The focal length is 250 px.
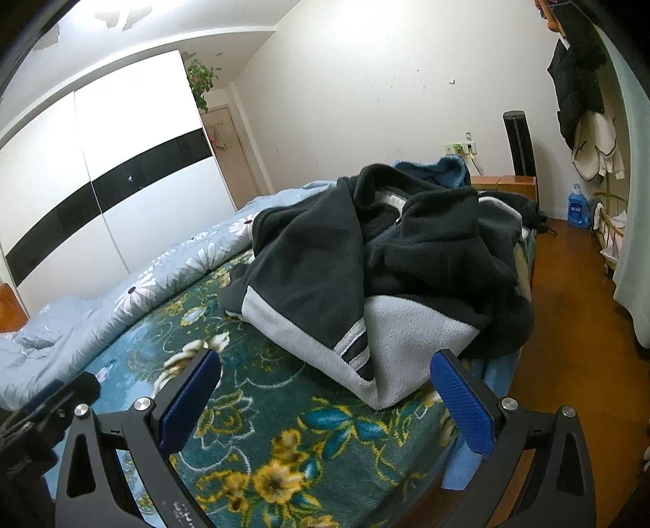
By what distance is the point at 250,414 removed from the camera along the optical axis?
0.214 metres

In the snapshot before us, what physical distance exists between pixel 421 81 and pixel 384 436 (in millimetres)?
2005

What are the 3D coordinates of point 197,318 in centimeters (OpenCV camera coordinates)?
(-25.5, 7.9, 45.0)

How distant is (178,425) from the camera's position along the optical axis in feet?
0.208

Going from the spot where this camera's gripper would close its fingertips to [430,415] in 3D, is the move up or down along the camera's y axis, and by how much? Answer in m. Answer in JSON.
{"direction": "down", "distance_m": 0.074}

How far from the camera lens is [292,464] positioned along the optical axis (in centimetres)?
16.0

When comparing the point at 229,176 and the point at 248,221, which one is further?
the point at 229,176

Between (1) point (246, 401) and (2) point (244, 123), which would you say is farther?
(2) point (244, 123)

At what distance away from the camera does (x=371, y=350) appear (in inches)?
7.36

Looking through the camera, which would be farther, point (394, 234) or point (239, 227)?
point (239, 227)

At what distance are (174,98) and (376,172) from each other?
2.203m

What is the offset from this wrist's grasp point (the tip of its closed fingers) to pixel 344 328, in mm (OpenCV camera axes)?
(15, 2, 60)

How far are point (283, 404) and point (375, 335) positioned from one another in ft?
0.376

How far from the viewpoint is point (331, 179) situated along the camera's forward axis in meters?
2.559

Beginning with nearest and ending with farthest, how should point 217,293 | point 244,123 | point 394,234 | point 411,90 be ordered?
point 394,234
point 217,293
point 411,90
point 244,123

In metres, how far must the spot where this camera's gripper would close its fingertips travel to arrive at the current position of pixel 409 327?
0.087

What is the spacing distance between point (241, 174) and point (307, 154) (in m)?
1.304

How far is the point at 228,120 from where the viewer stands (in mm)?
2995

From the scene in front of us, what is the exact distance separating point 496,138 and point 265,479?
190.0cm

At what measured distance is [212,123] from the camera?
9.377 feet

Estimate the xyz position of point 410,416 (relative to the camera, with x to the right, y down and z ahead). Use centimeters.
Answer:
(7.0, 11.1, 17.1)

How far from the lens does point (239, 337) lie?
1.122 feet

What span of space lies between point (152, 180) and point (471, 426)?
212.2 cm

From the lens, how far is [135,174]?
136.2 centimetres

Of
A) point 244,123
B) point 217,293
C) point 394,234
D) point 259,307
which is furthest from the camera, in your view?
point 244,123

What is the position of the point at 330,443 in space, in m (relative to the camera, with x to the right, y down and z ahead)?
(0.005, 0.134, 0.171)

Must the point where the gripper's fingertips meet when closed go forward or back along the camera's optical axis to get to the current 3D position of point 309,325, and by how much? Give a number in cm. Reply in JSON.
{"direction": "forward", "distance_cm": 8.0}
